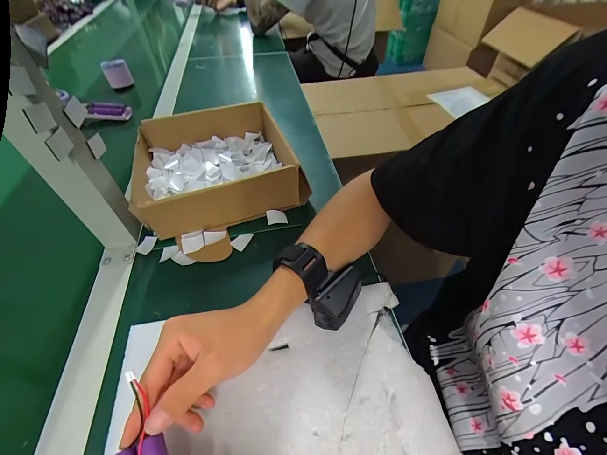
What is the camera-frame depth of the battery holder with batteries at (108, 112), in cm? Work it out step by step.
Edge pixels: (86, 110), (132, 113)
Physical size across the line of sight ≈ 9.5 cm
Size in pixels = sqrt((132 - 86)^2 + (113 - 110)^2) = 46 px
Focal length ≈ 290 px
Distance = focal length * physical size / size in pixels = 290 * 9.5 / 46 = 59.9 cm
